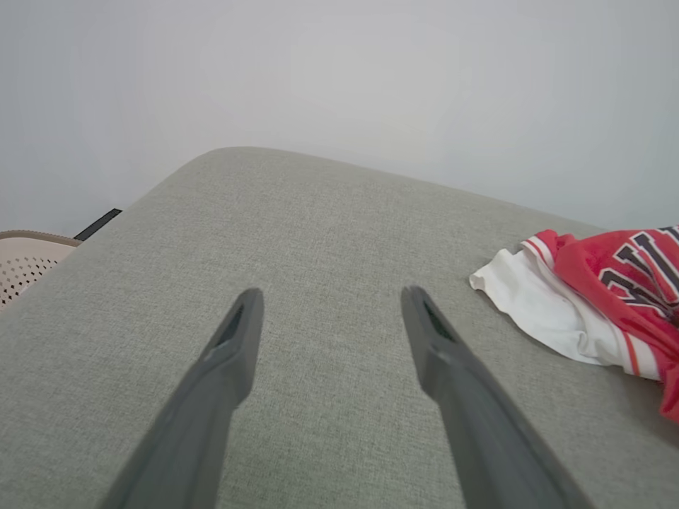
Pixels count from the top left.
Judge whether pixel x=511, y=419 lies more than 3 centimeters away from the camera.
yes
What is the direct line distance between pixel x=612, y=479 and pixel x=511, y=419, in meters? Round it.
approx. 0.21 meters
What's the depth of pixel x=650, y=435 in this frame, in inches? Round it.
approx. 8 inches
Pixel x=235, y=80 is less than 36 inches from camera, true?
yes
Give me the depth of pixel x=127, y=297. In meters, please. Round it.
approx. 0.25 meters
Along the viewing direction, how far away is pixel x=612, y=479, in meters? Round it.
approx. 0.19 meters
